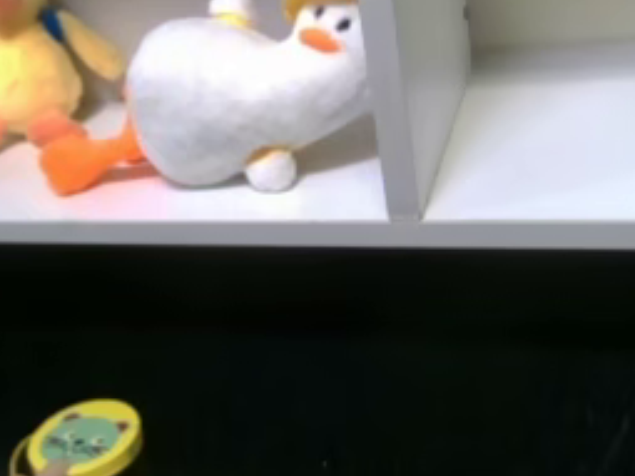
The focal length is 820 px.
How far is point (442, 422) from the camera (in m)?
0.338
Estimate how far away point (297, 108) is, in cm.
34.5
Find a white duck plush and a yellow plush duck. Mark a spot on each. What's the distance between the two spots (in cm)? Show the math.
White duck plush: at (242, 93), depth ≈ 34.7 cm
Yellow plush duck: at (26, 88), depth ≈ 47.1 cm
Gap in the image plane ≈ 13.0 cm
Depth gap = 47.1 - 34.7 = 12.4 cm
Distance = √(gap in the image plane² + depth gap²) = √(13.0² + 12.4²) = 18.0 cm
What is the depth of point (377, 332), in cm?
39.9
